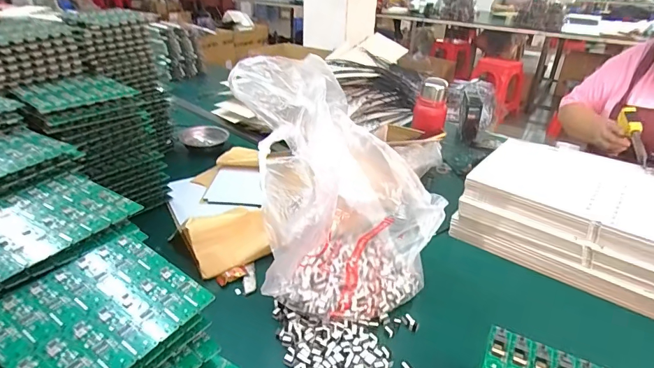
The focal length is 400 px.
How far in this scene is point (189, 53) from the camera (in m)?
1.525

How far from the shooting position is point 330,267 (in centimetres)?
58.0

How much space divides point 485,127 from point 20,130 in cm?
202.0

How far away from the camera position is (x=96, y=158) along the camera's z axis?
0.659 meters

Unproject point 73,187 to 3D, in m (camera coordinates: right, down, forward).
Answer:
(-0.314, 0.005, 0.494)

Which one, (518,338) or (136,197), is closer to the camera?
(518,338)

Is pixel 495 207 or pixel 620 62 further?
pixel 620 62

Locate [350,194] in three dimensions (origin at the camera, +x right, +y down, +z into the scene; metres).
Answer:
(0.033, 0.014, 0.561)

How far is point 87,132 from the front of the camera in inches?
25.11

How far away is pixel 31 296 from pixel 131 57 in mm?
646

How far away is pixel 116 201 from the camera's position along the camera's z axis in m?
0.475

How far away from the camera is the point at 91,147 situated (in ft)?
2.125

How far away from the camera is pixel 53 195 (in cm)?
47.5

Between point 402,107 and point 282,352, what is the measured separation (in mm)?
952

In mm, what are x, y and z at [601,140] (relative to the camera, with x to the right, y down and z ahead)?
(724, -115, 1052)

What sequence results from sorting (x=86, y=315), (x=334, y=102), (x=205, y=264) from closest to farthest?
1. (x=86, y=315)
2. (x=334, y=102)
3. (x=205, y=264)

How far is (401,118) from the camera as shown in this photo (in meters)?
1.223

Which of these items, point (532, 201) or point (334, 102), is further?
point (532, 201)

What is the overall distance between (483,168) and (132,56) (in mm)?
761

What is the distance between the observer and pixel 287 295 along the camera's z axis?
0.554m

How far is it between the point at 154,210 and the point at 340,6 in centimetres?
203.6

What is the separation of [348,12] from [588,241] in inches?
84.58

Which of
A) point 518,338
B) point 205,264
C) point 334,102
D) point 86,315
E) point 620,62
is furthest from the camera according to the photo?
point 620,62
